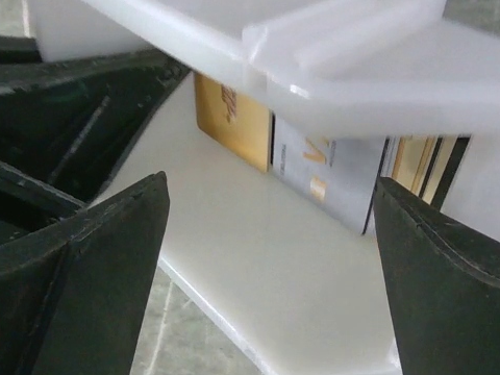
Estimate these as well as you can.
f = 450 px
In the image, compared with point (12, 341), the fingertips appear higher.
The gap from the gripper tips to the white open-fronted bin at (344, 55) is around 5.5 cm.
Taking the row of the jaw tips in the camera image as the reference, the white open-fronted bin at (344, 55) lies above it.
